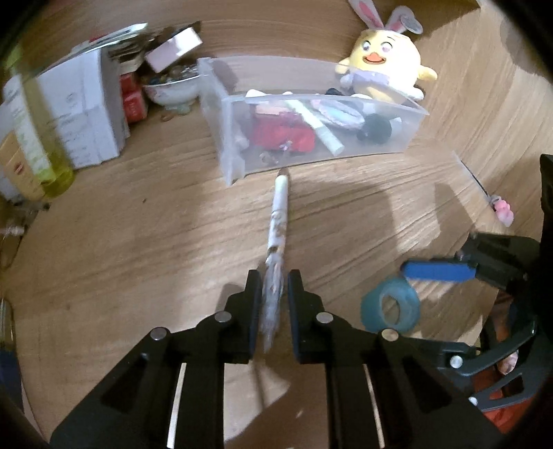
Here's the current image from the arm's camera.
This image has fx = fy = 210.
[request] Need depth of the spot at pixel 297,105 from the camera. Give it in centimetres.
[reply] 13.7 centimetres.
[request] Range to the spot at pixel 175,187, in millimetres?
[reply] 168 millimetres.
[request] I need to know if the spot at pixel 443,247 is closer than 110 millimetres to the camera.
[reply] No.
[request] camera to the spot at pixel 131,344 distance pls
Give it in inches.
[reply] 3.6 inches.
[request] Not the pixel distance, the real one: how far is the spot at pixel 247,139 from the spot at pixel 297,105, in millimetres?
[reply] 45 millimetres.
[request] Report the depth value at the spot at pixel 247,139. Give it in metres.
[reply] 0.147 metres.
